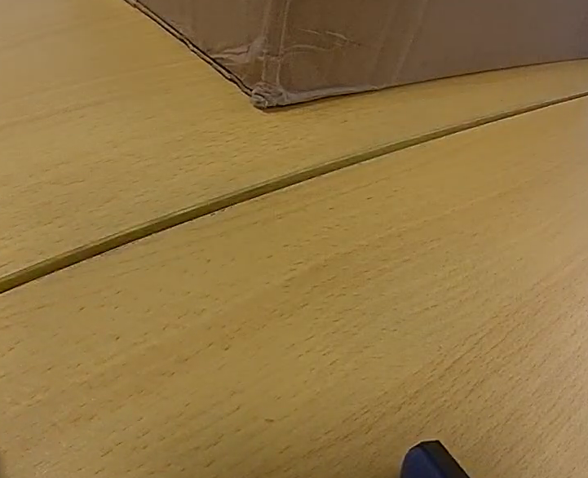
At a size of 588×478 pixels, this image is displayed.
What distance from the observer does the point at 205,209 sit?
6.40 inches

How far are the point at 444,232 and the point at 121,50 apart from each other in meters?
0.174

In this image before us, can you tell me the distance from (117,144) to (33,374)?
0.096m

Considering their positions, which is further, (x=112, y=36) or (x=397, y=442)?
(x=112, y=36)

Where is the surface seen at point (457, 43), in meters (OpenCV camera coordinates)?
(0.090, -0.103, 0.244)

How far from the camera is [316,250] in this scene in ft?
0.520

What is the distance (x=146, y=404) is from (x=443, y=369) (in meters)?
0.083

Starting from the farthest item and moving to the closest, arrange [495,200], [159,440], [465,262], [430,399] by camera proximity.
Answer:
1. [495,200]
2. [465,262]
3. [430,399]
4. [159,440]

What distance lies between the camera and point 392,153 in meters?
0.201

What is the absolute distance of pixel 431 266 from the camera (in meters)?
0.163

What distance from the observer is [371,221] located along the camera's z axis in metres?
0.172

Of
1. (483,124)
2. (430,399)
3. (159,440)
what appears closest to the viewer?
(159,440)

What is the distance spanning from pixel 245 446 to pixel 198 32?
0.186 m

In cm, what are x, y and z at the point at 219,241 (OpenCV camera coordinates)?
(-2.3, 0.1, 15.4)

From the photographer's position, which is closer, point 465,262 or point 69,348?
point 69,348

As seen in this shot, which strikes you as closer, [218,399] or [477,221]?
[218,399]

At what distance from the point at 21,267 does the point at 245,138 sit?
9.7 cm

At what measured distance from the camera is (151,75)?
215 mm

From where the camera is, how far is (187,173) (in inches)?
6.79

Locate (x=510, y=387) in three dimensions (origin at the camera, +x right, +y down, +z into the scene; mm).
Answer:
(67, 42, 137)

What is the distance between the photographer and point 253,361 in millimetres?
129

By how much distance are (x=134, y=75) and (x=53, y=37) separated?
2.75 inches

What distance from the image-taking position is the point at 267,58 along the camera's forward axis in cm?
19.1
